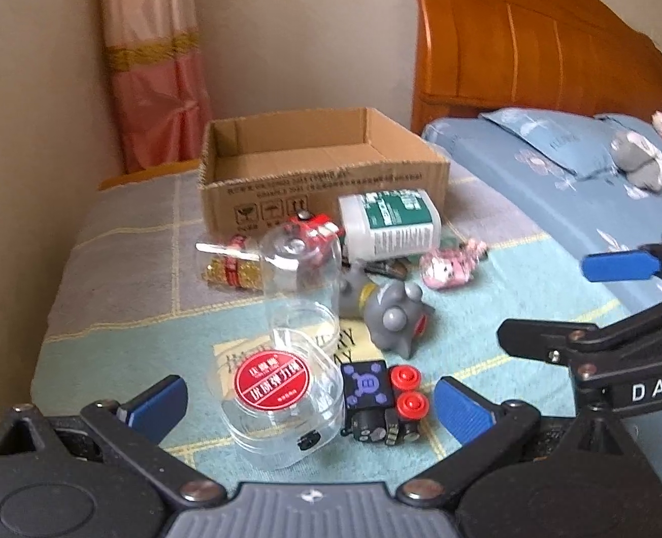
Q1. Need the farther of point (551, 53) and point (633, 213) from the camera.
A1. Point (551, 53).

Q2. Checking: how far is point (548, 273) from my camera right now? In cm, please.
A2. 35.9 cm.

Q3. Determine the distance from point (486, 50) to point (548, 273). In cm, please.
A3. 105.5 cm.

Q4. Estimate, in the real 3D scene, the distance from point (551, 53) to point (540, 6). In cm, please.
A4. 19.7 cm.

